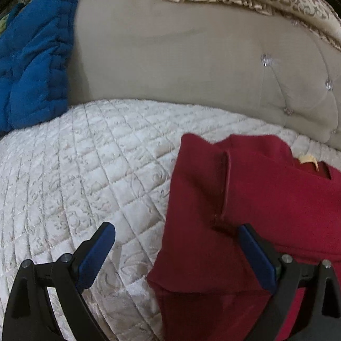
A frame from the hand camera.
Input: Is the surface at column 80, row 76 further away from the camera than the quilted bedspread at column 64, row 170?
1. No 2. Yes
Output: 2
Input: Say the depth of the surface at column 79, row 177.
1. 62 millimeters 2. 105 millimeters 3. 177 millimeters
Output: 3
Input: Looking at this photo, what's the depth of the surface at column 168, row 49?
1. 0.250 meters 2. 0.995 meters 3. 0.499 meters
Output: 1
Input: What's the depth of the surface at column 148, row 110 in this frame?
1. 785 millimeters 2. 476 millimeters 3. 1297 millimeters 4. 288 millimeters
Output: 4
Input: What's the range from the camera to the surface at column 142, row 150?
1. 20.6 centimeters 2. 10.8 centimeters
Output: 1
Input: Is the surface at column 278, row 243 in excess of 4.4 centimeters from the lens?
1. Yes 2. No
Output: 1
